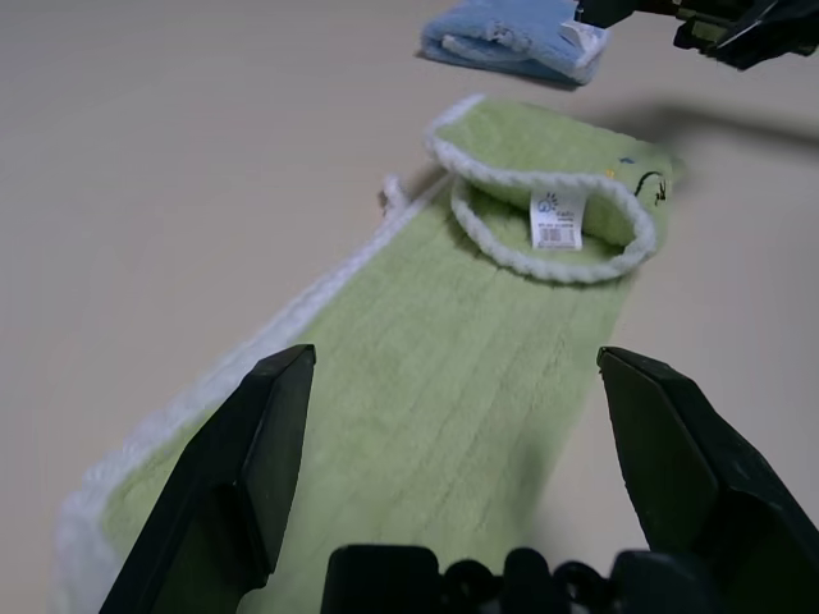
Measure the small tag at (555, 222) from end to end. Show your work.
True span ≈ 2.5 cm
Endpoints: (553, 248), (558, 194)
Apparent span = √((558 - 553)² + (248 - 194)²) = 54 px
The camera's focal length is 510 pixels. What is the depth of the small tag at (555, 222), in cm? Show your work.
Distance = focal length · true span / apparent span = 510 · 2.5 / 54 = 23.6 cm
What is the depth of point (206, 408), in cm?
17.0
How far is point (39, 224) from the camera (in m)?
0.236
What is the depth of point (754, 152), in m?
0.334
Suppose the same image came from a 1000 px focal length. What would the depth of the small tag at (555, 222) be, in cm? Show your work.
Distance = focal length · true span / apparent span = 1000 · 2.5 / 54 = 46.3 cm
